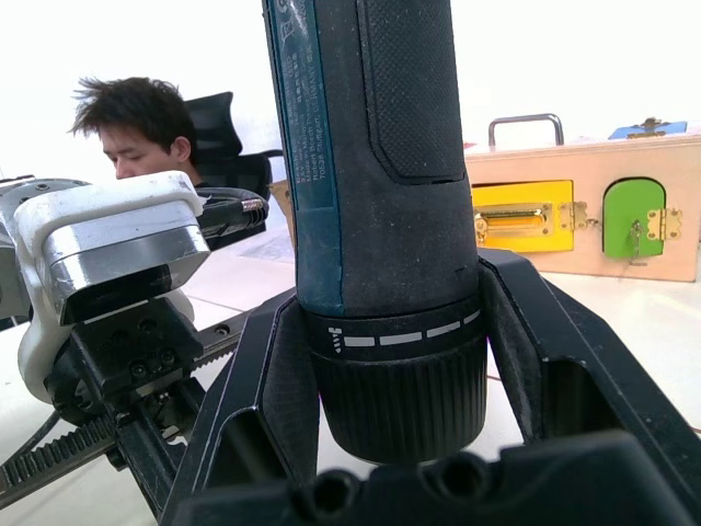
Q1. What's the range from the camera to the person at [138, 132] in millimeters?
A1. 896mm

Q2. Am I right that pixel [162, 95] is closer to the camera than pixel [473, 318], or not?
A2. nope

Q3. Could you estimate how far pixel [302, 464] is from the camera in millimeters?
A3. 71mm

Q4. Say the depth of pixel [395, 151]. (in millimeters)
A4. 73mm

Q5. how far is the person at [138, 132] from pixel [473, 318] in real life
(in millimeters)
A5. 981mm

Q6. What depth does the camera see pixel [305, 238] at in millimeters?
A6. 81mm

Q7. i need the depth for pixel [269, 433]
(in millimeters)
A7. 63mm

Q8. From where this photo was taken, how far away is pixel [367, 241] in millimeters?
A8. 76mm

